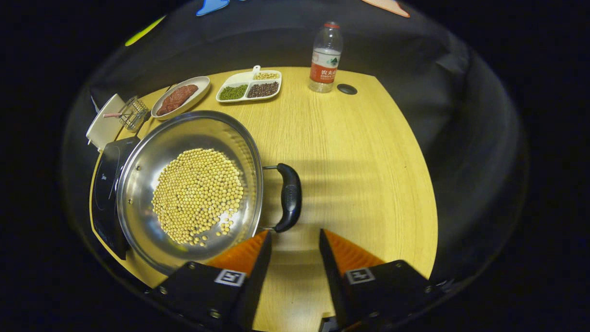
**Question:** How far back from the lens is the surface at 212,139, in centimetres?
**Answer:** 23.4 centimetres

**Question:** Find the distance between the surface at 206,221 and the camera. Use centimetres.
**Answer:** 18.8 centimetres

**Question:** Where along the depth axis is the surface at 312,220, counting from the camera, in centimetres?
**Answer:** 19.6 centimetres

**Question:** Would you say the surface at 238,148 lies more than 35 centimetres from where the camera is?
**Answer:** No

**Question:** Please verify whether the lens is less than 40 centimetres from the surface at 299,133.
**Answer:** Yes

